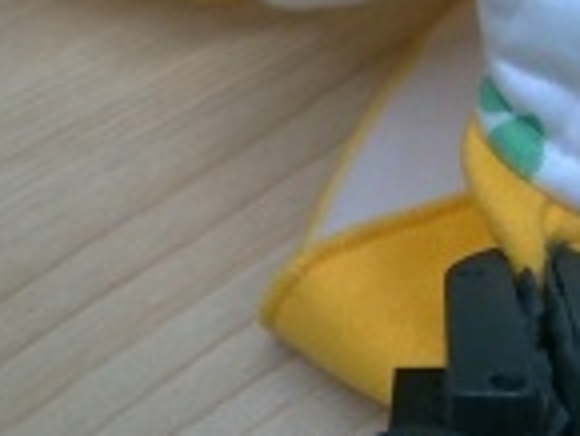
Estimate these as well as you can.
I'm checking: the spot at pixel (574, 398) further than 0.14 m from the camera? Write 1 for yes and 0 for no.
0
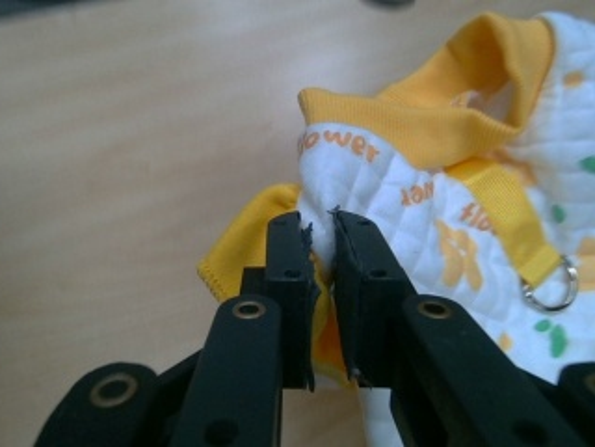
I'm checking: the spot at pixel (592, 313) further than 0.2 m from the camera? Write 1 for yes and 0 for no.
0
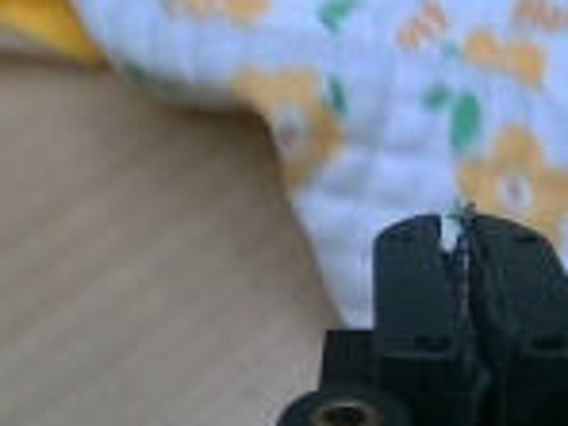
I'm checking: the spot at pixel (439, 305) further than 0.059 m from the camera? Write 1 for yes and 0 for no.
1
